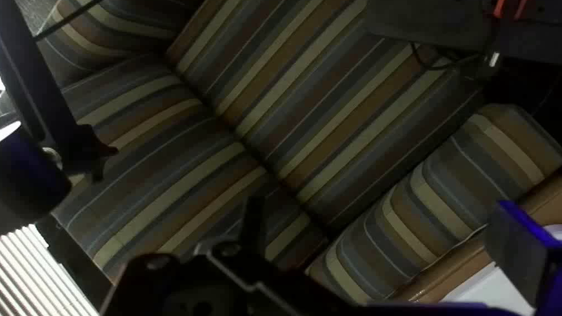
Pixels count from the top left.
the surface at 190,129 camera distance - 89.5 cm
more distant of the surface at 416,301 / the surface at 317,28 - the surface at 317,28
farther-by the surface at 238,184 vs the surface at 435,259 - 17.7 cm
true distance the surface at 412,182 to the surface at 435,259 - 13.7 cm
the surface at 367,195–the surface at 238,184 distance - 28.1 cm
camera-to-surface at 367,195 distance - 89.0 cm
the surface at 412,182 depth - 69.9 cm
